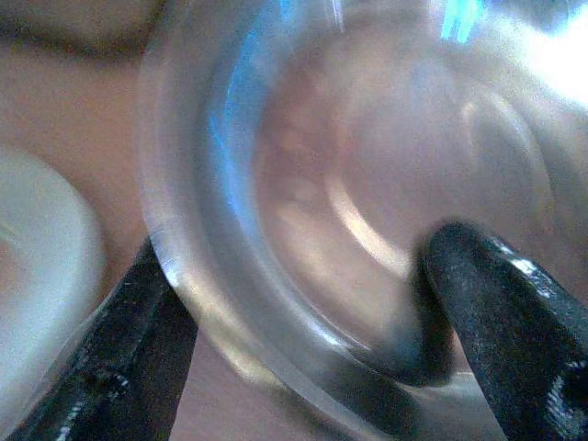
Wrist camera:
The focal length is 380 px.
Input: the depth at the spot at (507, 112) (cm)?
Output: Around 13.3 cm
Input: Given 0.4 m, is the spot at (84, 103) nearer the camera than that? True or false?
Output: True
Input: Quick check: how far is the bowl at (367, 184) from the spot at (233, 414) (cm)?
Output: Around 7.7 cm
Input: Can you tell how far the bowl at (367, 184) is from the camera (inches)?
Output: Around 4.7 in
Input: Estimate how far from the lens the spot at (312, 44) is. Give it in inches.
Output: Around 5.0 in
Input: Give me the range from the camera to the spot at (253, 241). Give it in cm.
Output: Around 10.1 cm
